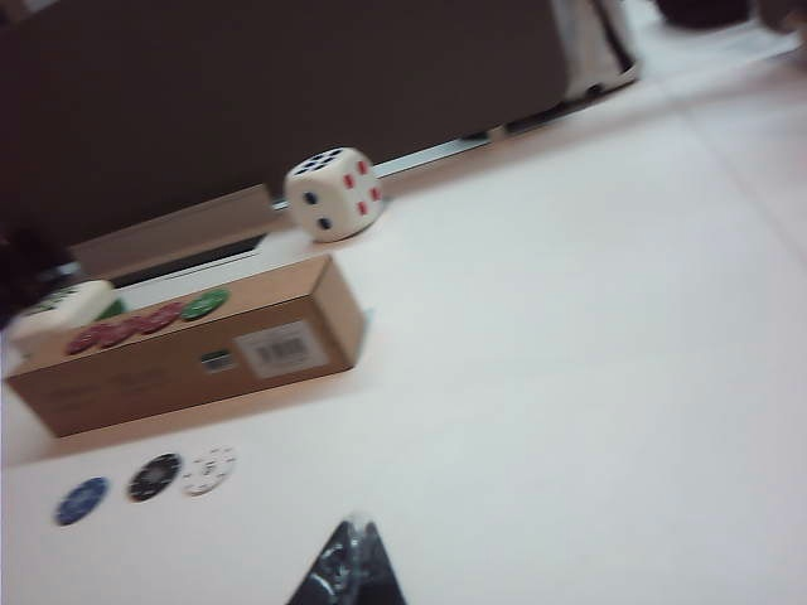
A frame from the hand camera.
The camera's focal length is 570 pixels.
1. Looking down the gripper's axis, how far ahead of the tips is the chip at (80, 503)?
0.20 meters
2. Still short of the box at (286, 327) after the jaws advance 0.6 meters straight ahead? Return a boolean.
false
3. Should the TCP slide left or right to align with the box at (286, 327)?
left
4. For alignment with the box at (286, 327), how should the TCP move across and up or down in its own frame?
0.08 meters to the left; 0.15 meters down
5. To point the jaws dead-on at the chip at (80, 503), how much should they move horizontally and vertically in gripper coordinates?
0.23 meters to the left; 0.25 meters down
